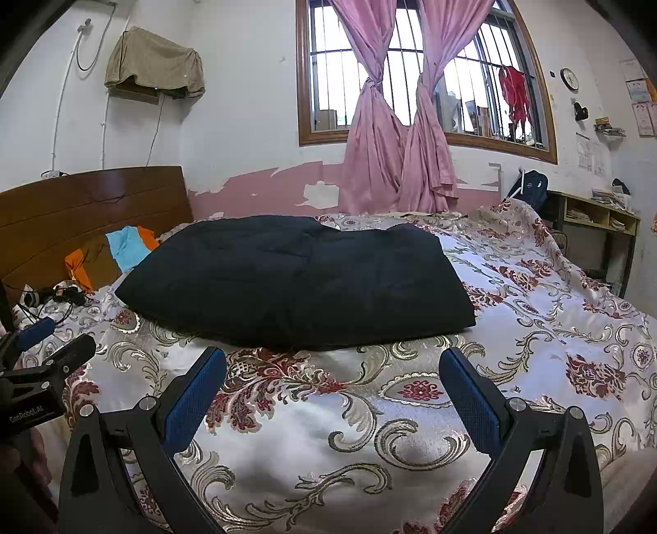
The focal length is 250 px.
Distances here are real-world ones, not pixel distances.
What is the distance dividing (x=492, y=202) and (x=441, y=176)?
1.303ft

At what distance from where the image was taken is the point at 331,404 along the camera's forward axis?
0.696 ft

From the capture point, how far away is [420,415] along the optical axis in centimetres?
18.6

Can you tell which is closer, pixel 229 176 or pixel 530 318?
pixel 530 318

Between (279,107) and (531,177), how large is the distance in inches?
63.66

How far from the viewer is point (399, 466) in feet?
0.479

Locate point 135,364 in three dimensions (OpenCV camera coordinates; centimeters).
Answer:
(-21.9, 9.7, 21.1)

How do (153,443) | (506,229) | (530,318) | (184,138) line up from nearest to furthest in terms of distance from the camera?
(153,443)
(530,318)
(506,229)
(184,138)

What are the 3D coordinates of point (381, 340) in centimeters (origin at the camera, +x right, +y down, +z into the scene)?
(6.1, 7.4, 29.1)

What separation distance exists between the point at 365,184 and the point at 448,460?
1413mm

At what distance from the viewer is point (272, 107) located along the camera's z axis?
1.328 metres

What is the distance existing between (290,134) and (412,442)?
1623 mm

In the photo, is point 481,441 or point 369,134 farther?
point 369,134

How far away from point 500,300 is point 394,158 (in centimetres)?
119.4

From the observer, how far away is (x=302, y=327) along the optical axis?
27.6cm

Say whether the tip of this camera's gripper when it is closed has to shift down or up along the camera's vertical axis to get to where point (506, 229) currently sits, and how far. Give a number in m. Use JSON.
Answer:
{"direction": "up", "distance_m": 0.275}

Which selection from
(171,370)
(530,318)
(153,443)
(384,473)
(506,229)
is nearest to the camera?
(153,443)

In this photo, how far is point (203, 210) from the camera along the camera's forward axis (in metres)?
1.633

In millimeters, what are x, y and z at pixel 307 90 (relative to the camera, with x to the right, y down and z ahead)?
(-142, -1183, 1267)

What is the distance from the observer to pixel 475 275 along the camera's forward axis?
0.446 m

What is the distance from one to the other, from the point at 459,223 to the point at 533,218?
1.258 ft

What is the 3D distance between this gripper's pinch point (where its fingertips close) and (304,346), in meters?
0.174

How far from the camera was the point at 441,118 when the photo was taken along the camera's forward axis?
4.006 feet

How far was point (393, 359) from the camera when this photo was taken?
0.887 feet

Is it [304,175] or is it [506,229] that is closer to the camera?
[506,229]

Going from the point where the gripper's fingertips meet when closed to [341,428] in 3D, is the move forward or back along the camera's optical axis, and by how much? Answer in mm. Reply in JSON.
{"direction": "forward", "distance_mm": 56}

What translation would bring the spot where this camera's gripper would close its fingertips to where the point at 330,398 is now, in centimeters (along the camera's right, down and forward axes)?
(0.0, 7.6, 9.0)
